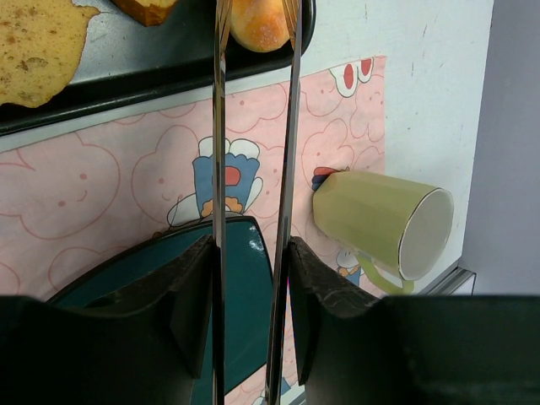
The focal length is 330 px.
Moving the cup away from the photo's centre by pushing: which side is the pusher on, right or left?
Left
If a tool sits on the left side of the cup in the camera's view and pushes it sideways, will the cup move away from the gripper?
Yes
